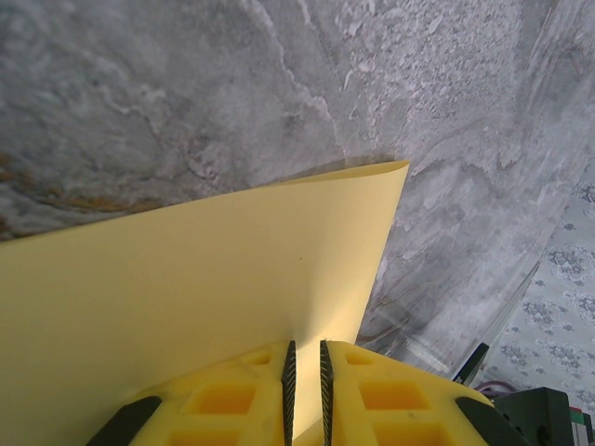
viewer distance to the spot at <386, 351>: 6.6 inches
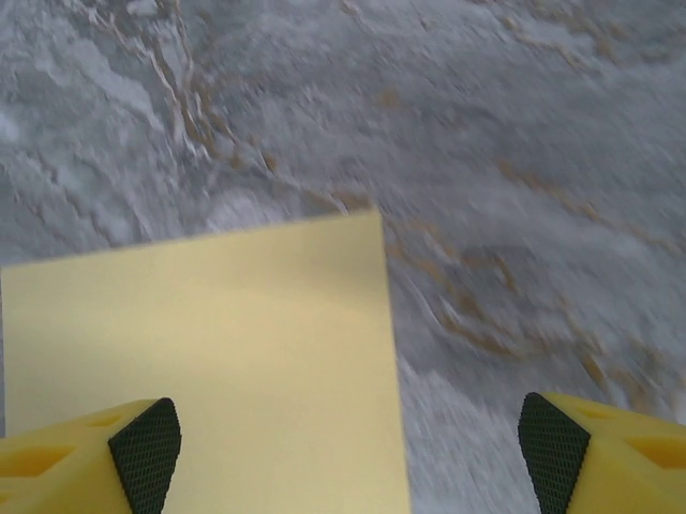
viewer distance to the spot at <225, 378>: 6.3 inches
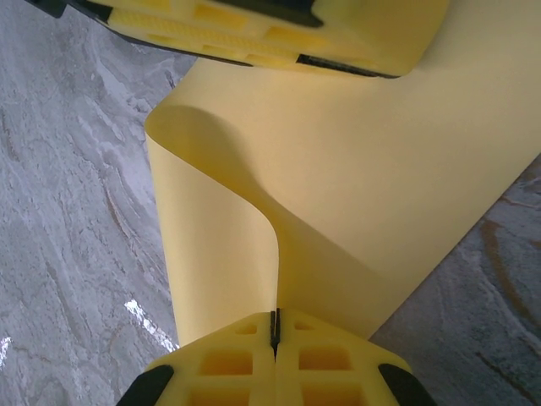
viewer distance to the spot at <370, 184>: 3.3 inches
